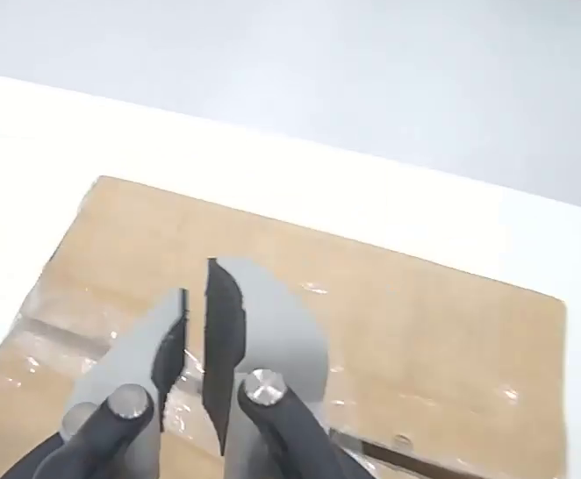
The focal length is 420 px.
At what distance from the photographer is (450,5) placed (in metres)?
1.843

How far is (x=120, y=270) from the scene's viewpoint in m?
0.248

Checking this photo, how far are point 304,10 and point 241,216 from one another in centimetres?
168.3

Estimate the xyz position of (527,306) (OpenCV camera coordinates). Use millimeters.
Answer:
(138, 41, 270)

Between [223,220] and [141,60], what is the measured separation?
1463 millimetres

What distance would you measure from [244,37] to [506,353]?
1609 millimetres

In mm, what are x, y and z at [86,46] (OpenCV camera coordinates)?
(-753, -724, 1514)

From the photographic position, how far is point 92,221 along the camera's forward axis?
266 millimetres

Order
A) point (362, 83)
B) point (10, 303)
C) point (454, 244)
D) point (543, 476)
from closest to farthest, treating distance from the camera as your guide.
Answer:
point (543, 476), point (10, 303), point (454, 244), point (362, 83)

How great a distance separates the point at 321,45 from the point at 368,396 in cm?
160.8

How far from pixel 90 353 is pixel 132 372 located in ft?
0.512

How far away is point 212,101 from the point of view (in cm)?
143.5

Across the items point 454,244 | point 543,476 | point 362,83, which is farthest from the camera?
point 362,83

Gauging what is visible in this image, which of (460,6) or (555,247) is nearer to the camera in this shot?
(555,247)

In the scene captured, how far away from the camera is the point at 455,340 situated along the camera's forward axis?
25.4 cm

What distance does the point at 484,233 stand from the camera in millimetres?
497

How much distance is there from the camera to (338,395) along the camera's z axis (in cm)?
22.6

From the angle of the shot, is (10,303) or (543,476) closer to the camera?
(543,476)

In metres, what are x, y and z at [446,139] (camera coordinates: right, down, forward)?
(0.480, -0.311, 1.471)

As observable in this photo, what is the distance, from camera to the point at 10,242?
42.3 centimetres

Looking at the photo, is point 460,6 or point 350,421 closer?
point 350,421

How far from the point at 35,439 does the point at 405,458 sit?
0.195 m

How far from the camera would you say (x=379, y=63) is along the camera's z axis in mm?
1616
